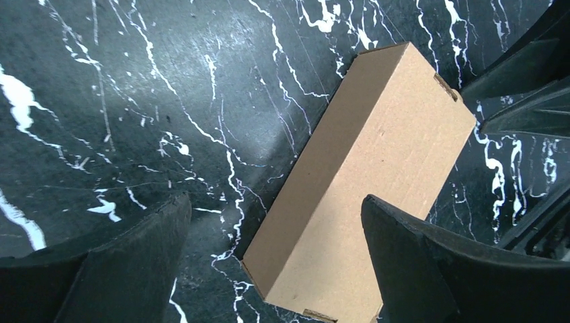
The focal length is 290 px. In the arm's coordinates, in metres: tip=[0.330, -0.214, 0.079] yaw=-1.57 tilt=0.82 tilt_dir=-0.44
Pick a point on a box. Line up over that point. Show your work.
Box: pixel (394, 128)
Spot straight below the gripper: (240, 177)
Error right in the picture ≈ 0.086 m
Error up in the picture ≈ 0.036 m
Picture right, in the arm's axes = (cos(yaw), sin(yaw)) = (cos(-1.57), sin(-1.57)) = (0.001, -1.000)
Picture up, in the arm's axes = (-sin(yaw), cos(yaw)) = (1.000, 0.001)
Move = error right · picture right + error up · picture up = 0.086 · (0.001, -1.000) + 0.036 · (1.000, 0.001) = (0.036, -0.086) m
Target = tip + move = (0.330, -0.214) + (0.036, -0.086) = (0.366, -0.300) m
Distance to move = √(0.036² + (-0.086)²) = 0.093 m
Already lined up (within 0.02 m)? 0.093 ≥ 0.02, so no
